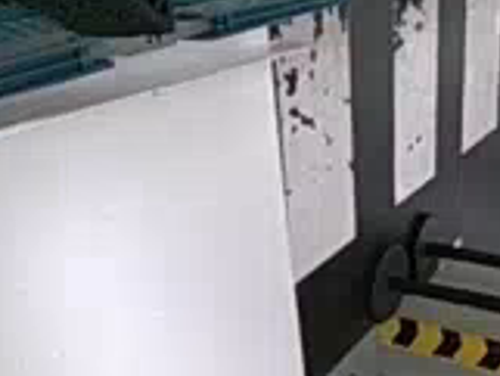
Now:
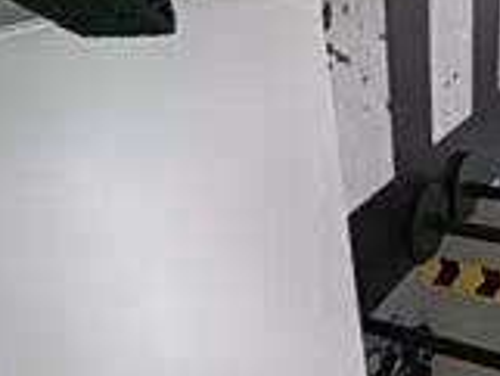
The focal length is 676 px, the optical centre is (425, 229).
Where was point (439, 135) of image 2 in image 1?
[401, 196]
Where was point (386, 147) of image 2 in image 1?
[348, 207]
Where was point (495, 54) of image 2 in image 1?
[459, 117]
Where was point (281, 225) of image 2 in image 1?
[227, 303]
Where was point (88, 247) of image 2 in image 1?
[32, 331]
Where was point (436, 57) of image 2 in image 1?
[400, 121]
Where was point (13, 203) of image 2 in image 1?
out of view
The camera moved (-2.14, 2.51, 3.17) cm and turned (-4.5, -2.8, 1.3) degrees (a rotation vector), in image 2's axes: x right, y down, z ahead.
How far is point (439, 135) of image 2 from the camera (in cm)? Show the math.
Same point in image 1: (401, 196)
Lens distortion: small
Without the rotation = (401, 196) rotated by (4.5, 2.8, -1.3) degrees = (433, 143)
Parallax in y = 143 - 135 = 8 px, too small to triangulate
Depth by eye ≈ 272.4 cm
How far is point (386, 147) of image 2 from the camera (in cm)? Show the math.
Same point in image 1: (348, 207)
Lens distortion: small
Without the rotation = (348, 207) rotated by (4.5, 2.8, -1.3) degrees = (380, 155)
Parallax in y = 155 - 147 = 8 px, too small to triangulate
Depth by eye ≈ 234.4 cm
